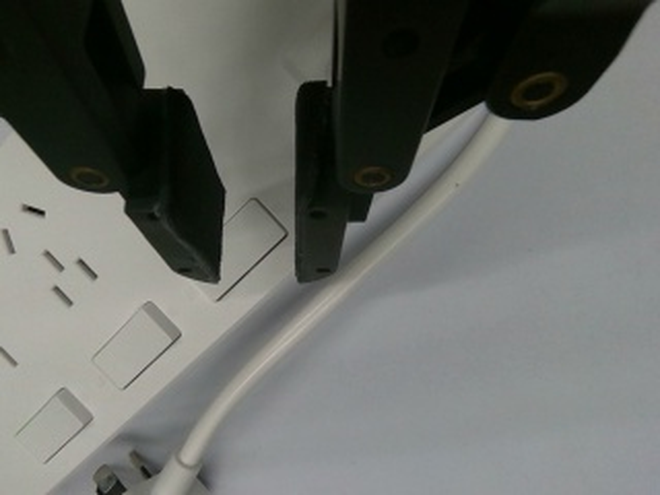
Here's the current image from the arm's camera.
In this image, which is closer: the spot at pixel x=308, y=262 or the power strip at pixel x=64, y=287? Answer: The spot at pixel x=308, y=262
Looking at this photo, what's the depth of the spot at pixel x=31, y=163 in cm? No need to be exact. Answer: 12 cm
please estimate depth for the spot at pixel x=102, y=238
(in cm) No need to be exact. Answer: 12 cm
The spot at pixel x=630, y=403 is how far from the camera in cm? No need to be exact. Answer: 15 cm
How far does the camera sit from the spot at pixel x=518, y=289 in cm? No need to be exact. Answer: 14 cm
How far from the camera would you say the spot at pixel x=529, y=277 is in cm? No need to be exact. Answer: 14 cm
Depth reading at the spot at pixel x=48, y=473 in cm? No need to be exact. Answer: 14 cm
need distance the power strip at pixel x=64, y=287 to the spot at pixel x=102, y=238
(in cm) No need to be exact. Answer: 2 cm
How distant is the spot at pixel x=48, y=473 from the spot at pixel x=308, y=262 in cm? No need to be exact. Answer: 12 cm
